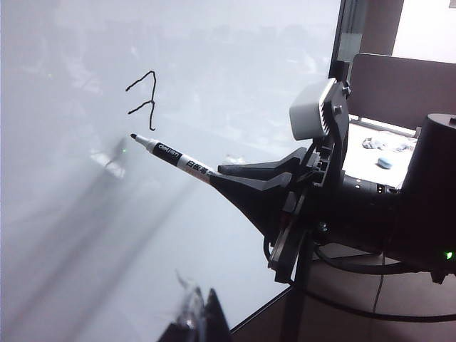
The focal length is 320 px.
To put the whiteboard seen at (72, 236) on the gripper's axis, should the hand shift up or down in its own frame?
down
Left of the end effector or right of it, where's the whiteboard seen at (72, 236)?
left
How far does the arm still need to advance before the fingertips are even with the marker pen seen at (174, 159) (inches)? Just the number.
8.3
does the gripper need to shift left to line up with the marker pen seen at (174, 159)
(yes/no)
yes
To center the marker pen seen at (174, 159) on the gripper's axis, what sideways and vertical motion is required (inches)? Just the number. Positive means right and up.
(-1.9, -2.4)
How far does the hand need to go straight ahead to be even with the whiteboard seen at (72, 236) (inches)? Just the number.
7.3
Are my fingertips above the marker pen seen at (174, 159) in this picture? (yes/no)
no
